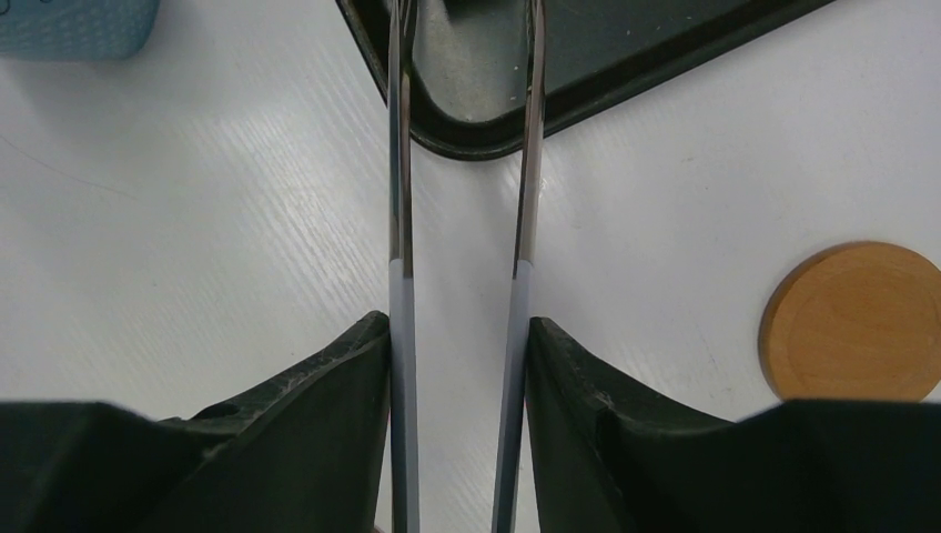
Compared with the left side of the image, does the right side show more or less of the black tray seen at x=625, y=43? more
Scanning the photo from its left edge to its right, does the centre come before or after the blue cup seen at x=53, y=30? after
